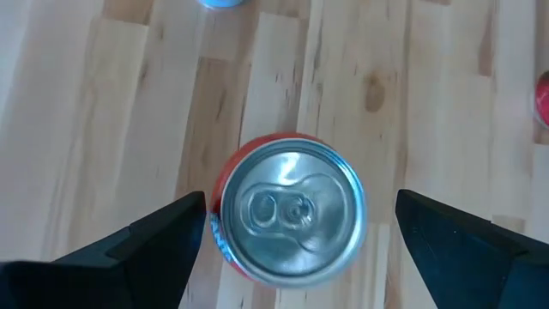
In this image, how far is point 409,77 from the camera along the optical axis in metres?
0.25

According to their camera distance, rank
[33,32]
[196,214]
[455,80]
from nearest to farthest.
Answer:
1. [196,214]
2. [33,32]
3. [455,80]

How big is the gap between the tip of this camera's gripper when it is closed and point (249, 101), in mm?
141

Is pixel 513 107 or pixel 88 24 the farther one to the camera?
pixel 513 107

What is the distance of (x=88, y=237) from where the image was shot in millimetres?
206

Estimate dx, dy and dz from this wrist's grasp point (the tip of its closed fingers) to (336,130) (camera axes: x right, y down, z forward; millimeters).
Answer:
(41, -41, 126)

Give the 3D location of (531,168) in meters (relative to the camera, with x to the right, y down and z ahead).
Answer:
(0.232, 0.011, 0.250)

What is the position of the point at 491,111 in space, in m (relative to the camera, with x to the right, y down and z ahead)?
(0.199, -0.042, 0.254)

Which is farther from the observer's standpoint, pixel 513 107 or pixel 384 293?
pixel 513 107

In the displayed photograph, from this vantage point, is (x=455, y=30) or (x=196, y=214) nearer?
(x=196, y=214)

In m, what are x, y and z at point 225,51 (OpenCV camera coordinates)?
(-0.043, -0.089, 0.234)

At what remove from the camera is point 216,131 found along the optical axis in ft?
0.74

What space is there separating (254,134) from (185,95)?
0.06 meters

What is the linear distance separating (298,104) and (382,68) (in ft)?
0.28

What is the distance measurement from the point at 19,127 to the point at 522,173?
1.386ft

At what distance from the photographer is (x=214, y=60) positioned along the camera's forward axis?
0.23m

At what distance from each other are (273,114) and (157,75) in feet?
0.33

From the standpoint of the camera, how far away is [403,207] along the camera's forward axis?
100 mm

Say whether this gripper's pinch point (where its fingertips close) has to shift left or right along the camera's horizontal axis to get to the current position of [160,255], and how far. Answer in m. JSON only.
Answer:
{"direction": "left", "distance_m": 0.041}

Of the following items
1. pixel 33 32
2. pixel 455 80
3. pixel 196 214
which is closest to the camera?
pixel 196 214

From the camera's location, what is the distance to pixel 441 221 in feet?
0.27

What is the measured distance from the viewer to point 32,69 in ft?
0.70

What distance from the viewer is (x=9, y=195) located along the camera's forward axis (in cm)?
20.3

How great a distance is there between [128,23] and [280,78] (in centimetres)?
13.3

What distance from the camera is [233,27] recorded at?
0.778ft

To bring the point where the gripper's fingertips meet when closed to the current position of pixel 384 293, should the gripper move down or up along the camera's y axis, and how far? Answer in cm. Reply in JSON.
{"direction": "down", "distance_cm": 9.2}

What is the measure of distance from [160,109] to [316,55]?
13.9cm
